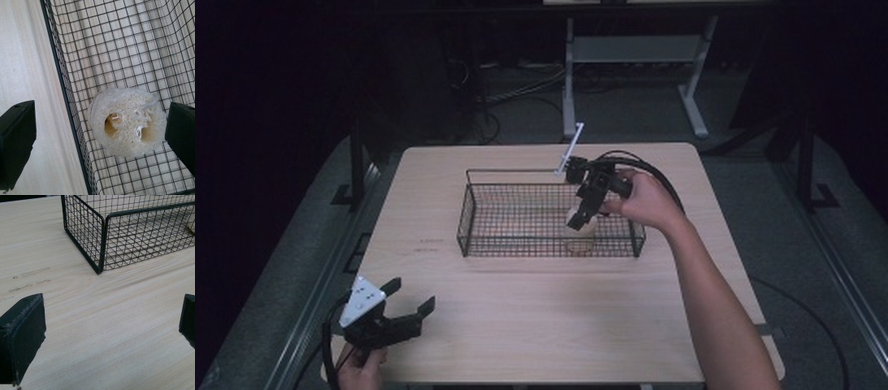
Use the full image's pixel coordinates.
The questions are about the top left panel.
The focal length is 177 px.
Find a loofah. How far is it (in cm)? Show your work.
Location: (127, 122)
Endpoints: (125, 87), (130, 158)
Span in the image = √((130 - 125)² + (158 - 87)²) = 71 px
Actual span ≈ 6.3 cm
Distance from the camera = focal length · actual span / span in the image = 177 · 6.3 / 71 = 15.7 cm
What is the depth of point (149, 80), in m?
0.229
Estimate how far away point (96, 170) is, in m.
0.229
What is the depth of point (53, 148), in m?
0.232
